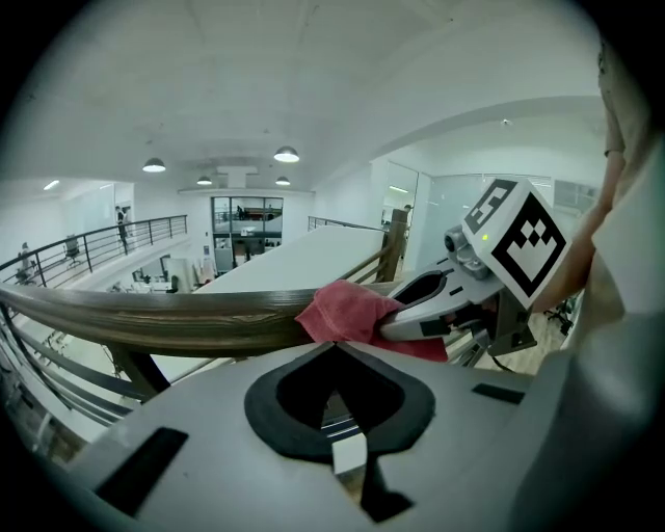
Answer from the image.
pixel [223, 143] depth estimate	3.58 m.
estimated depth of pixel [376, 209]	2.95 m.
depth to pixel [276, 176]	5.92 m.
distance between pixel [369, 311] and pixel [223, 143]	6.26 m.
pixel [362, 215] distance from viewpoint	3.15 m.
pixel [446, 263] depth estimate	0.15 m.
